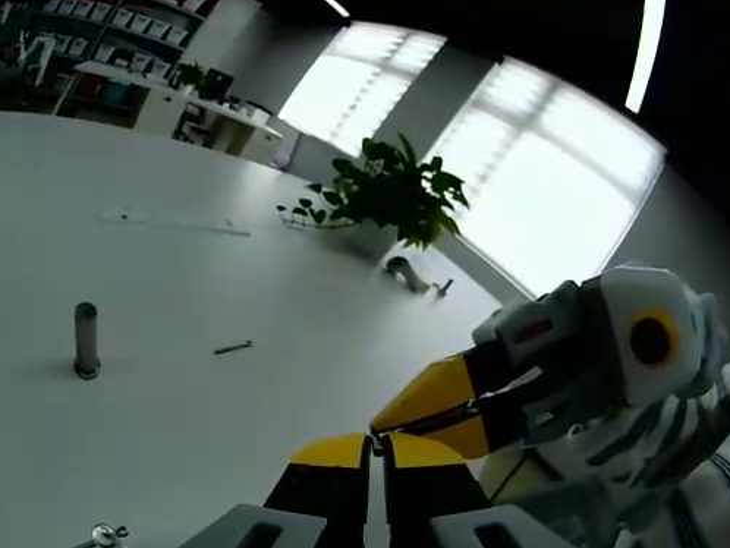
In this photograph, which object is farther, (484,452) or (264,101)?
(264,101)

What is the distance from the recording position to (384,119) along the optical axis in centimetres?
283.8

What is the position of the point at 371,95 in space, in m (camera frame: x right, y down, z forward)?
(0.063, -2.013, 3.088)

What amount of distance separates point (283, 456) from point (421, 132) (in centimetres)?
287.1

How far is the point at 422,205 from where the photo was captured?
0.849m

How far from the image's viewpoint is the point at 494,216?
2337 mm

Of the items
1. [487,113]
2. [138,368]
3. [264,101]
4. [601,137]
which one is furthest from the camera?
[264,101]

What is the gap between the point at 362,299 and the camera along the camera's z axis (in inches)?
24.63

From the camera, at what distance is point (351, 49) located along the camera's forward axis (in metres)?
3.309

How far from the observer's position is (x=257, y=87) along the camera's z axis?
4.154 metres

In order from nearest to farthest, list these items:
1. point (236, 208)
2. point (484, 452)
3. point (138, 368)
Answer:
point (484, 452) → point (138, 368) → point (236, 208)

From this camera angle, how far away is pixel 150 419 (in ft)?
0.596

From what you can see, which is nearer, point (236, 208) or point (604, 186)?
point (236, 208)

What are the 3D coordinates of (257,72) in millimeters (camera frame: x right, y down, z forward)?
(-1815, -3434, 4209)

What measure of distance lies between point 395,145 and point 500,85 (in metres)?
1.195

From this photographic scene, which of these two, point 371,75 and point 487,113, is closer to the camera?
point 487,113

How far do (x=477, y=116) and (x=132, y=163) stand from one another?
269.5 centimetres

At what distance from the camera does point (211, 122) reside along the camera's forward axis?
10.978 ft

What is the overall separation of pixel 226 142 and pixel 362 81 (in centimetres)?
171.0

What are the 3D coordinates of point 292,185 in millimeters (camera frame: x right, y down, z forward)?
(-281, -347, 1152)

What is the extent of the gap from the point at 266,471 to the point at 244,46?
586.3cm

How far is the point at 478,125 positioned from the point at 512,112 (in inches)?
13.51

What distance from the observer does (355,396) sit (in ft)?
1.185
